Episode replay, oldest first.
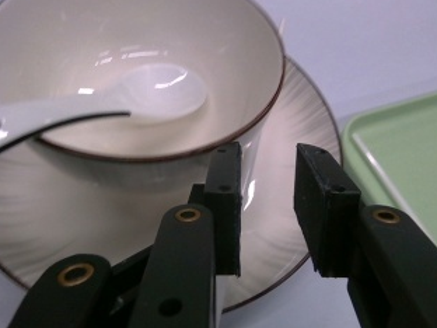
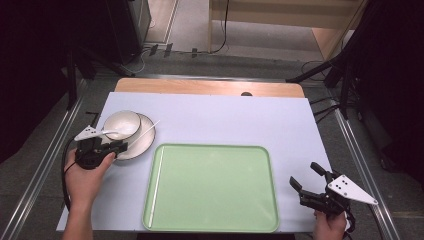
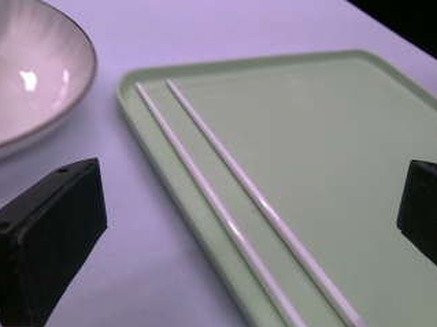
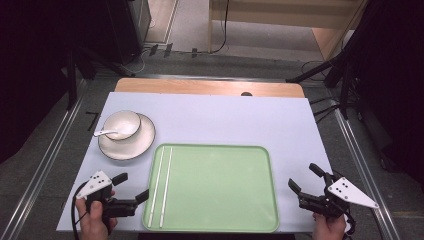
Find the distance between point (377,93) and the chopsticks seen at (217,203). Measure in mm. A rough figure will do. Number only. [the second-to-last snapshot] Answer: 287
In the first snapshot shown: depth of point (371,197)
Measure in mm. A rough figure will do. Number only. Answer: 179
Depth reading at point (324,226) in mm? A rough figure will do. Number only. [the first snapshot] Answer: 73
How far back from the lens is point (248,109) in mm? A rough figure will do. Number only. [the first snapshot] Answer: 153
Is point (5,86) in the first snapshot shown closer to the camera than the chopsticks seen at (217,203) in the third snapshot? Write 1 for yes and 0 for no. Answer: 1
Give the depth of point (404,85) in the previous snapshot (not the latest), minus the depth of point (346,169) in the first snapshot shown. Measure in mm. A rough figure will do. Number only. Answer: 204
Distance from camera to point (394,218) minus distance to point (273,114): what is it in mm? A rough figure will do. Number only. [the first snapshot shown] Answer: -128
